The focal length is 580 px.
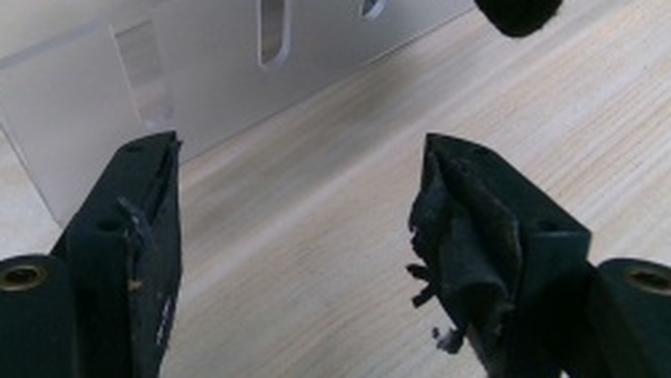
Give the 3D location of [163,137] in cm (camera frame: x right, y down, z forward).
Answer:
(-3.2, -1.0, 10.5)

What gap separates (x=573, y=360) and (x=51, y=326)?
0.066 metres

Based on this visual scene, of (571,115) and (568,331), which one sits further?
(571,115)

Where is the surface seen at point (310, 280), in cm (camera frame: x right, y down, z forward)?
(-0.8, 2.6, 16.7)

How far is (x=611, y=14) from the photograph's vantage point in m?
0.254

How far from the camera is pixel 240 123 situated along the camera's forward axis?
18.3 centimetres

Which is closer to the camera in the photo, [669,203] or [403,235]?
[403,235]

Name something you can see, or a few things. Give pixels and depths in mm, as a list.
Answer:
- rack (187, 33): 133 mm

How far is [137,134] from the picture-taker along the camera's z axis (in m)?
0.147

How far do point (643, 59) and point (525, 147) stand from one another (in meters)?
0.074

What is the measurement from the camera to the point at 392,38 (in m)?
0.211

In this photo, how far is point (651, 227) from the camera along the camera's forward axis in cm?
19.7

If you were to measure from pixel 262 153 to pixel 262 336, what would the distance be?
0.060 metres

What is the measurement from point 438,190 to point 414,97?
4.40 inches

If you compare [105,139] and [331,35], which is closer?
[105,139]

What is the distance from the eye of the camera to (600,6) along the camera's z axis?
0.256m

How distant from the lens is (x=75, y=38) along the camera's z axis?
111 millimetres

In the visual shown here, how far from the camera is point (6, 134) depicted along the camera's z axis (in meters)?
0.174
